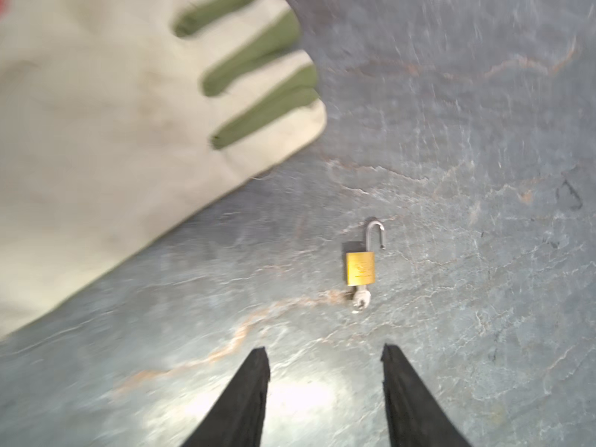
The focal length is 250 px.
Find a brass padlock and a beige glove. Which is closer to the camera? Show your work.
Brass padlock: pixel (359, 261), depth ≈ 20.1 cm
Beige glove: pixel (91, 162), depth ≈ 15.3 cm
Compare the depths: 15.3 < 20.1
Closer to the camera: beige glove
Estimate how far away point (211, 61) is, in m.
0.173
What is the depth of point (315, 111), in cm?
19.2
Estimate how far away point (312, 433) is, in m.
0.191
